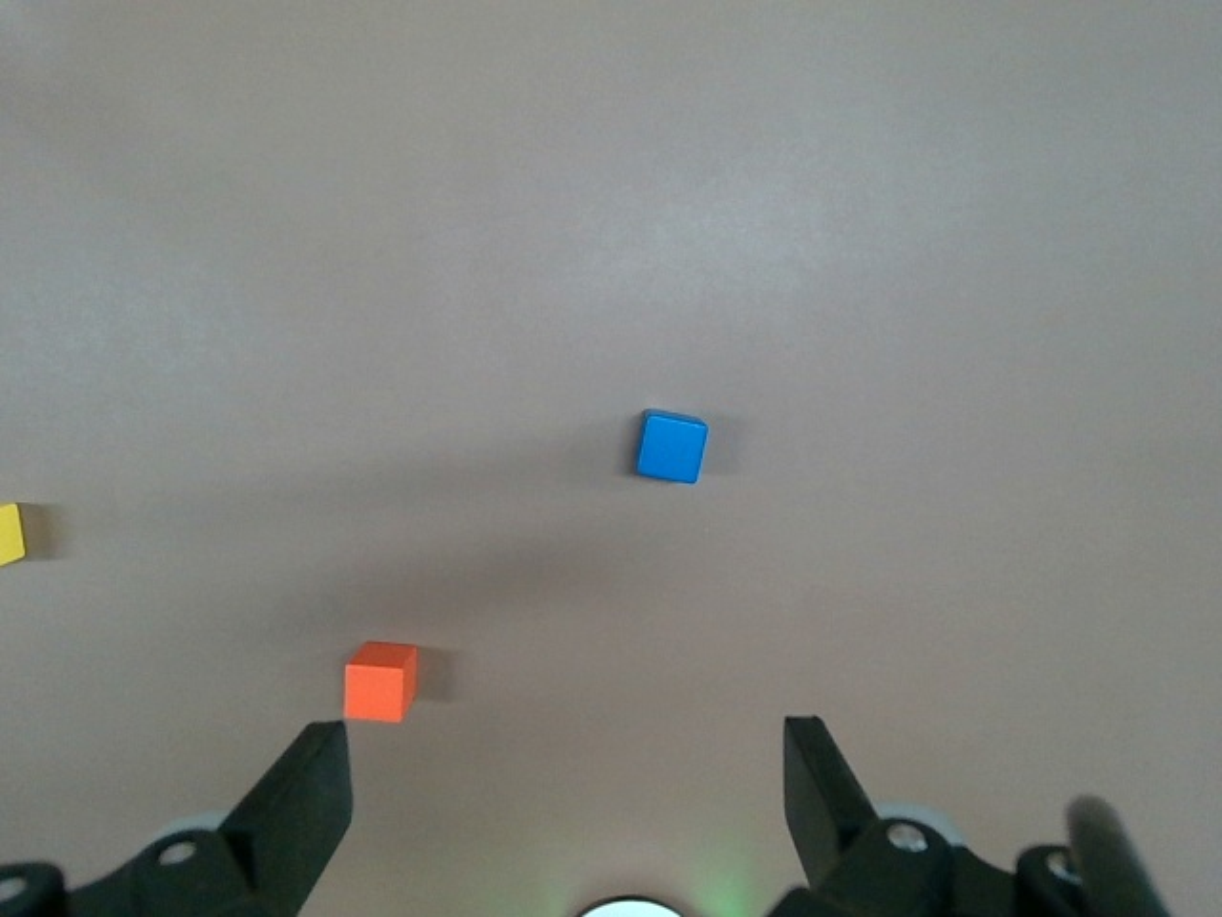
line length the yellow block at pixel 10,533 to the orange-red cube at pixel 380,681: 35.1 cm.
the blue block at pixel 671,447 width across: 5.2 cm.
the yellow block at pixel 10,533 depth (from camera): 63.9 cm.
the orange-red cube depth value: 62.7 cm.
